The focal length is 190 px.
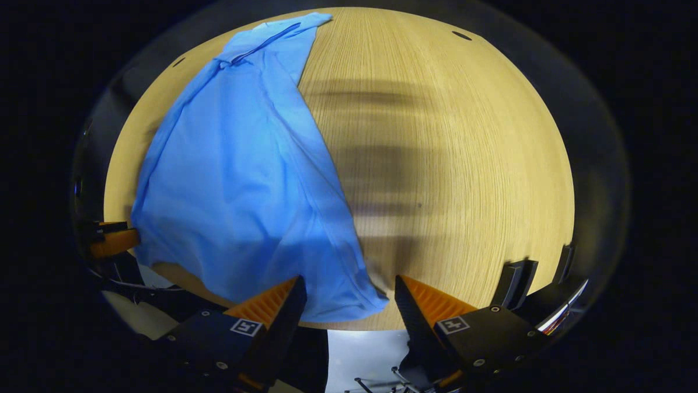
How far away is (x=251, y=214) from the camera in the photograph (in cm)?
14.5

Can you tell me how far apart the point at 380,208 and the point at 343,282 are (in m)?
0.07

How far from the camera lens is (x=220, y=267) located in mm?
138

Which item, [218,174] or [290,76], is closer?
[218,174]

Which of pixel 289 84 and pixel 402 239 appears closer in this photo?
pixel 402 239

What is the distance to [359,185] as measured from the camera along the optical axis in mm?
149

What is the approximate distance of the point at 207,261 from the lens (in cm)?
13.8

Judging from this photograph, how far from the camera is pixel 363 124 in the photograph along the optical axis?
0.16m

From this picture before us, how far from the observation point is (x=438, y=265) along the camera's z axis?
135 millimetres

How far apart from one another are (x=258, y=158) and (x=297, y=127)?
0.05 m

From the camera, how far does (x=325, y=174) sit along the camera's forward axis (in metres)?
0.15

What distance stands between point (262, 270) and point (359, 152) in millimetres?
143

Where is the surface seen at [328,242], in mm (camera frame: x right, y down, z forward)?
(-16, 40, 139)

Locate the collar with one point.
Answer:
(263, 35)

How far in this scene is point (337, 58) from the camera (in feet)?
0.58

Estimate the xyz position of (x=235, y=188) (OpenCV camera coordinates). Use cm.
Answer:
(-10.2, -0.9, 14.7)

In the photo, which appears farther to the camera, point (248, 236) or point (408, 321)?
point (248, 236)

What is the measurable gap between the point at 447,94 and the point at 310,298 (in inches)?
10.76
